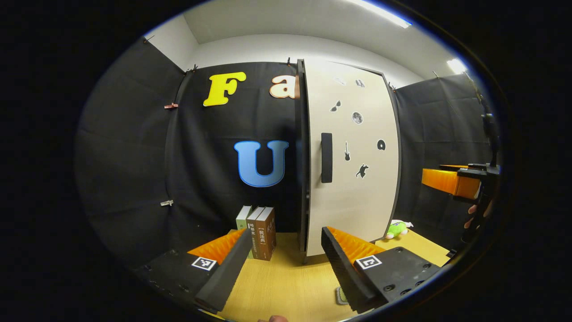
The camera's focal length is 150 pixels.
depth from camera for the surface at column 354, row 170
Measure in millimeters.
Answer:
In this image, the depth of the surface at column 354, row 170 is roughly 396 mm.
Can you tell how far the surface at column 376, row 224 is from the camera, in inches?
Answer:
The surface at column 376, row 224 sits 16.2 in from the camera.
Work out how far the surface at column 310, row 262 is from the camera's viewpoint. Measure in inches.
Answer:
From where the picture was taken, the surface at column 310, row 262 is about 19.1 in away.
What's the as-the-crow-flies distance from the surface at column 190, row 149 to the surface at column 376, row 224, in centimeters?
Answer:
The 3D distance between the surface at column 190, row 149 and the surface at column 376, row 224 comes to 101.5 cm.
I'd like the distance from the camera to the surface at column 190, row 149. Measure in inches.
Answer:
The surface at column 190, row 149 has a depth from the camera of 27.8 in.
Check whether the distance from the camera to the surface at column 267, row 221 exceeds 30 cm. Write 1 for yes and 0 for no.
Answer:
1
